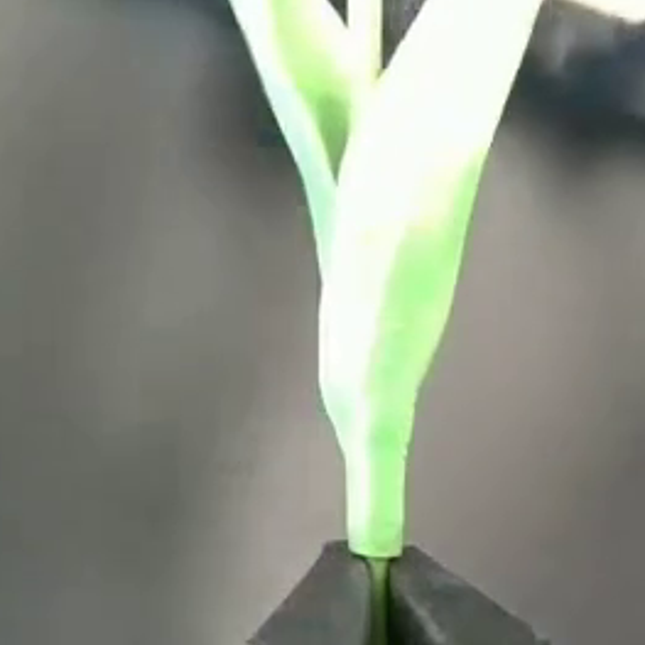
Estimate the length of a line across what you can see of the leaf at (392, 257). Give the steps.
Actual size ≈ 1.7 cm
Edges: (329, 241), (457, 274)
Size in the image = sqrt((457 - 329)^2 + (274 - 241)^2) = 132 px
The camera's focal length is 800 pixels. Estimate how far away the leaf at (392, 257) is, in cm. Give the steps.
Depth = focal length * actual size / size in the image = 800 * 1.7 / 132 = 10.3 cm
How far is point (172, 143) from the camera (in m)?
0.299
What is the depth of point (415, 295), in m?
0.101
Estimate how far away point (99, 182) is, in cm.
28.4
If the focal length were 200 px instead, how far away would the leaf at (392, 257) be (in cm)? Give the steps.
Depth = focal length * actual size / size in the image = 200 * 1.7 / 132 = 2.6 cm
